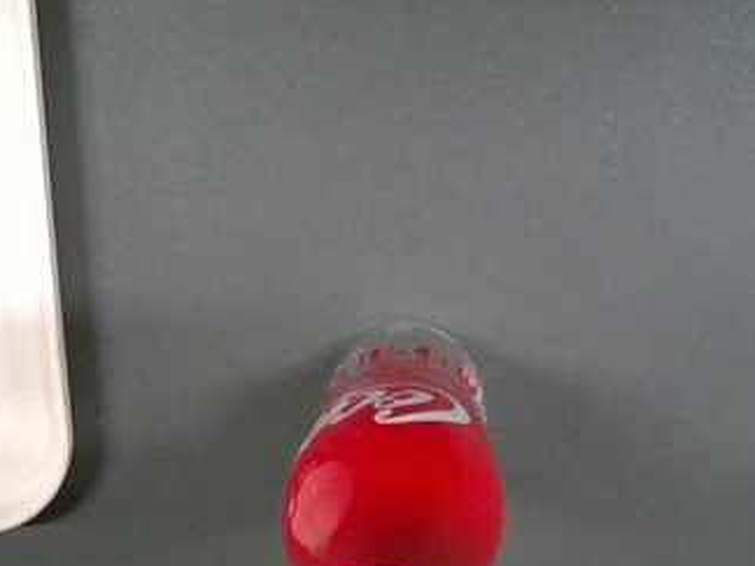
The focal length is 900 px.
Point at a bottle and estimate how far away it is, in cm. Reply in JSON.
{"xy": [392, 536], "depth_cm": 17.2}
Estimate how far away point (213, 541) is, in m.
0.324
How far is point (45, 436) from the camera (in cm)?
31.4
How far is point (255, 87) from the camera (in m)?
0.295
